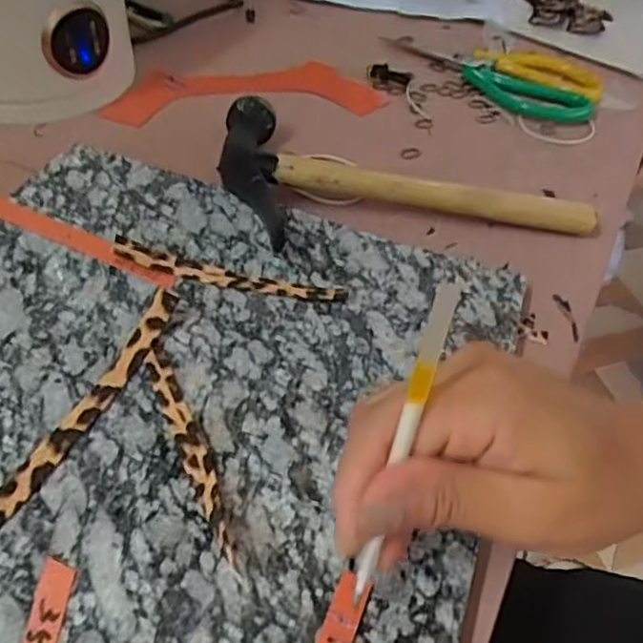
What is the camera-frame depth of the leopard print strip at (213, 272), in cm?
34.0
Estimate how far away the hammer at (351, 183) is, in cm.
40.8
